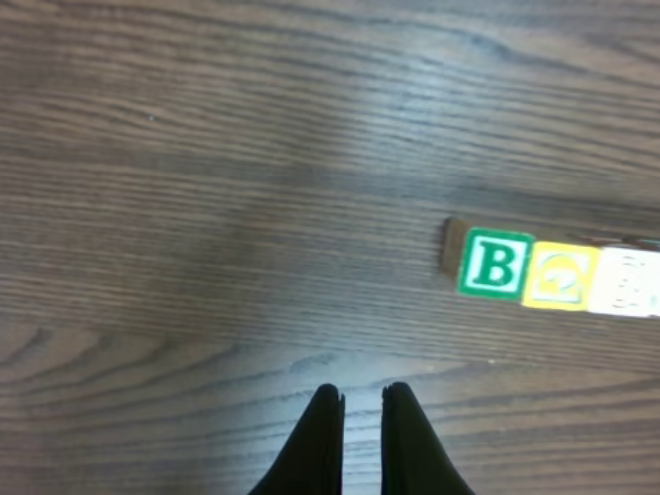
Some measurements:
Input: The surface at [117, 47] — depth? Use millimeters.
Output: 199
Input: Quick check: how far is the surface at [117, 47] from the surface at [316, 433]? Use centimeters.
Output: 19
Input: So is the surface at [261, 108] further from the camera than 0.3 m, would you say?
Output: no
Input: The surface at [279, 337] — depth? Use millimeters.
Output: 228
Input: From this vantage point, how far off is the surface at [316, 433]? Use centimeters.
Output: 7
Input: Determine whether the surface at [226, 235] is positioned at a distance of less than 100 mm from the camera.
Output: no
